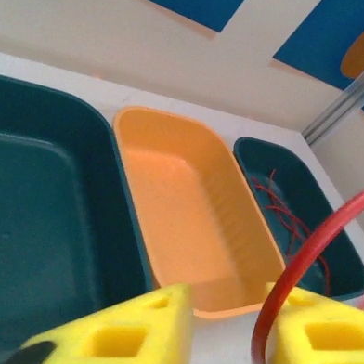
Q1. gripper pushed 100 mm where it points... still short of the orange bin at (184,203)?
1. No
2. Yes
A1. 2. Yes

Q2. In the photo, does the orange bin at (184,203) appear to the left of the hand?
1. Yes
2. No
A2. 1. Yes

